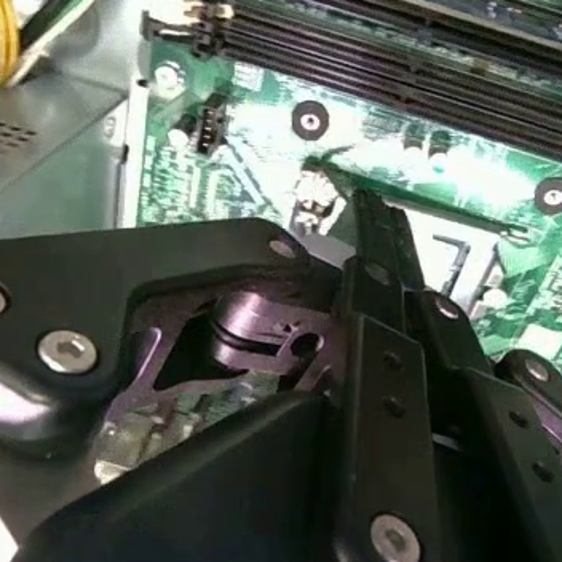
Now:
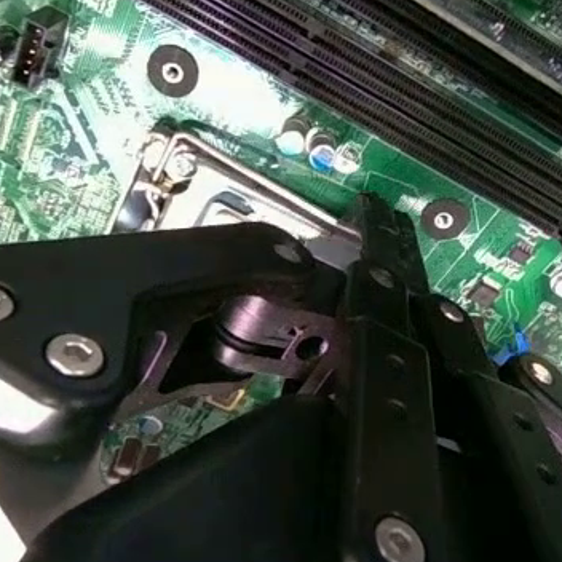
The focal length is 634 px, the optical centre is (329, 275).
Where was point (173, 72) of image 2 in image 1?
[310, 121]
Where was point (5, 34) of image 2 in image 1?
[187, 120]
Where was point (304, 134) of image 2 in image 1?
[421, 148]
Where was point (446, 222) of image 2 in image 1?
[556, 198]
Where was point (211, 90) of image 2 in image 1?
[342, 128]
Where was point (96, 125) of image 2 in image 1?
[258, 174]
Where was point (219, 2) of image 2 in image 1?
[337, 60]
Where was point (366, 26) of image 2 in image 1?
[455, 52]
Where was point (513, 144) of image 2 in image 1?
out of view
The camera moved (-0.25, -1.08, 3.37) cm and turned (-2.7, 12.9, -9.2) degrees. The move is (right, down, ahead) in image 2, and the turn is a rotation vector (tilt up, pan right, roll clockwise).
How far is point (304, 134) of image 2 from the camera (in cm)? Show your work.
Same point in image 1: (421, 148)
Lens distortion: small
Without the rotation = (421, 148) rotated by (2.7, -12.9, 9.2) degrees = (300, 123)
Disparity in y = 123 - 134 = -11 px
Pixels from centre = 123 - 275 = -152 px
Depth = (focal length * move down - pixels from centre * move ahead) / disparity = (634 * (-1.08) - (-152) * 3.37) / (-11) = (-684.72 - (-512.24)) / (-11) = -172.48 / (-11) = 15.7 cm
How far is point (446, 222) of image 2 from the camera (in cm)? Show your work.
Same point in image 1: (556, 198)
Lens distortion: small
Without the rotation = (556, 198) rotated by (2.7, -12.9, 9.2) degrees = (417, 197)
Disparity in x = 417 - 446 = -29 px
Pixels from centre = 417 - 329 = 88 px
Depth = (focal length * move right - pixels from centre * move ahead) / disparity = (634 * (-0.25) - 88 * 3.37) / (-29) = (-158.5 - 296.56) / (-29) = -455.06 / (-29) = 15.7 cm
